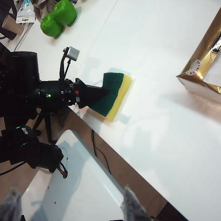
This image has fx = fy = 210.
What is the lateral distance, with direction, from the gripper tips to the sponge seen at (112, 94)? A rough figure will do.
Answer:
That's 47 millimetres to the right.
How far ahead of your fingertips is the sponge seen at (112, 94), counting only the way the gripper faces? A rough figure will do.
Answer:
It's 358 millimetres.
